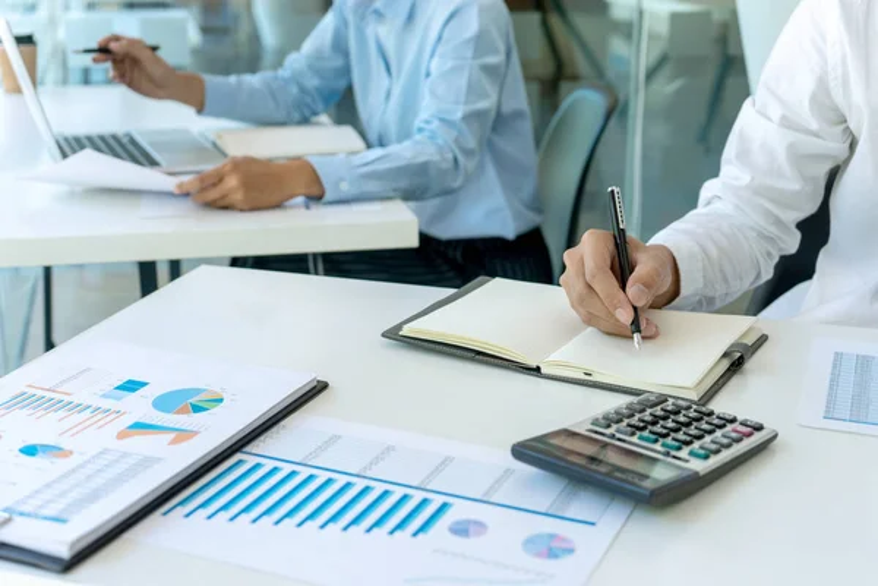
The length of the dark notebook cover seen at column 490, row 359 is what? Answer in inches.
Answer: 10.4 inches.
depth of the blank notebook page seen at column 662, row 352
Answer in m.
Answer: 1.373 metres.
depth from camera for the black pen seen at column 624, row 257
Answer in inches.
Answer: 56.2 inches.
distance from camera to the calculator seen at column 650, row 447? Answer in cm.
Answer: 119.2 centimetres.
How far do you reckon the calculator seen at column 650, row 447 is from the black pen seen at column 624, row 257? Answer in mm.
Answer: 269 millimetres.
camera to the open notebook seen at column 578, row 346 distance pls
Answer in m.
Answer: 1.383 metres.
